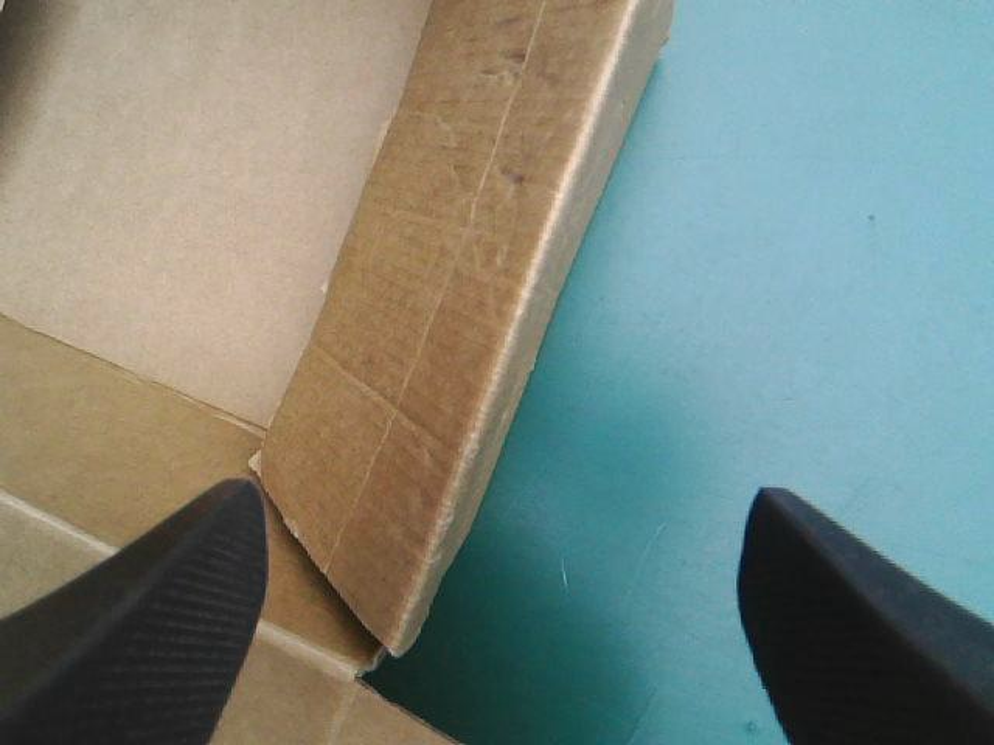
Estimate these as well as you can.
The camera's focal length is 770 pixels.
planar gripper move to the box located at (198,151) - Left by 0.111 meters, then up by 0.037 meters
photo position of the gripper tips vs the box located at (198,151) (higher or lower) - Lower
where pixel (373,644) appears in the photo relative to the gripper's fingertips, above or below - Below
